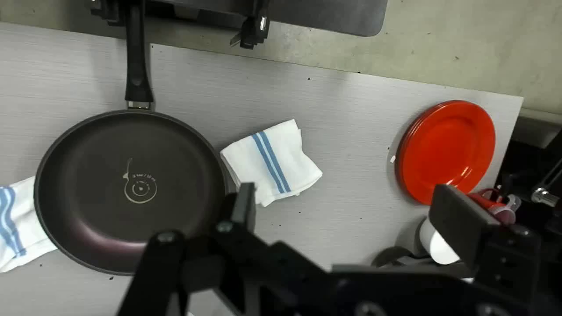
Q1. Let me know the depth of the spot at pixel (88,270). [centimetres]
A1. 63.6 cm

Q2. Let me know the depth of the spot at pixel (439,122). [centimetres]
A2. 72.2 cm

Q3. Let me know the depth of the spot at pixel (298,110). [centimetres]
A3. 64.9 cm

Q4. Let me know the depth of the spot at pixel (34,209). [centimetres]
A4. 57.3 cm

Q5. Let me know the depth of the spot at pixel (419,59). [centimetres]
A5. 158.7 cm

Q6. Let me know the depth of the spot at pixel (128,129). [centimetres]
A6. 57.6 cm

